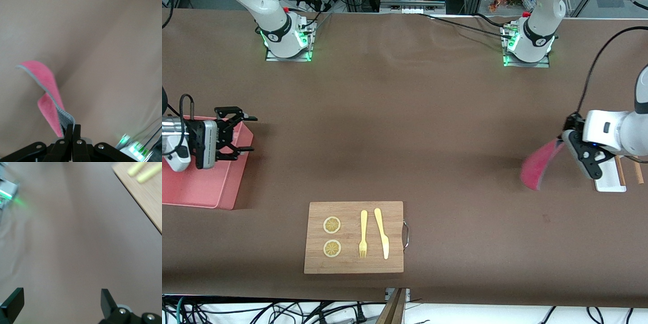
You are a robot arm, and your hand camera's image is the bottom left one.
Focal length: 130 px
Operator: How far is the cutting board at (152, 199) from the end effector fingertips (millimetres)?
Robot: 363 millimetres.
